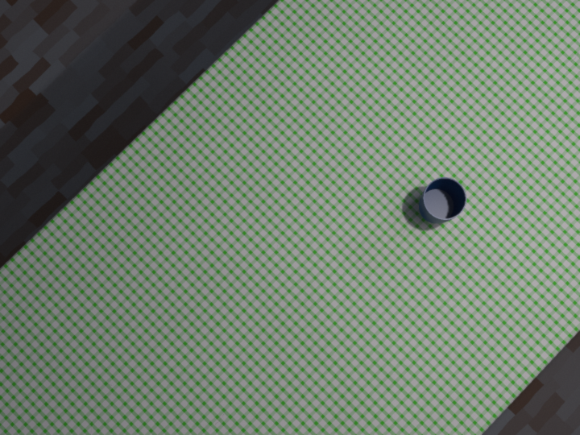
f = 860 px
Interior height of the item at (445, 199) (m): 0.053
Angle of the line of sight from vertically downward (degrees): 8
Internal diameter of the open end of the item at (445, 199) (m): 0.044
